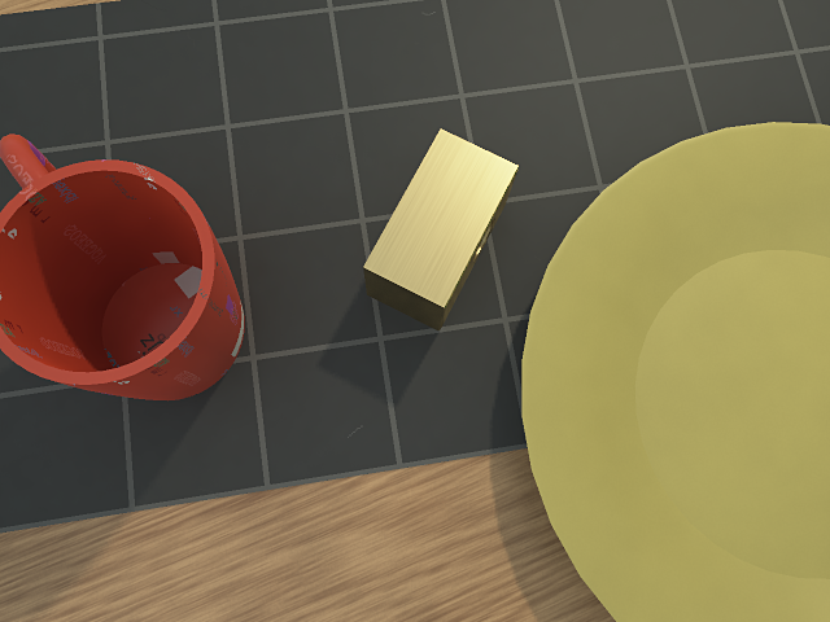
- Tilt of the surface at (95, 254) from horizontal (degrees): 85
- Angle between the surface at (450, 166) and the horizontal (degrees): 0
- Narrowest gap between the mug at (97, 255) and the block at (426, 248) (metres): 0.05
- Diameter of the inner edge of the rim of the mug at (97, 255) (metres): 0.06
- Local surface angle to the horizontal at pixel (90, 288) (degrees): 84
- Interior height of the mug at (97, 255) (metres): 0.08
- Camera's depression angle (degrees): 76
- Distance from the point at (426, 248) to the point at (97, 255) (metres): 0.12
